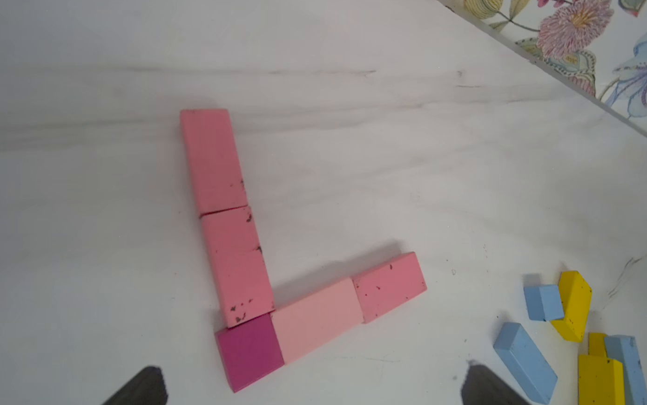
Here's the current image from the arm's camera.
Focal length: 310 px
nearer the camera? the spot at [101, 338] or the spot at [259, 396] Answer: The spot at [101, 338]
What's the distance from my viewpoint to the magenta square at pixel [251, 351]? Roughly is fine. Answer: Roughly 0.17 m
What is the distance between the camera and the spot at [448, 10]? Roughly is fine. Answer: Roughly 0.36 m
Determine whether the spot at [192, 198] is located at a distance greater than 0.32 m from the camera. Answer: No
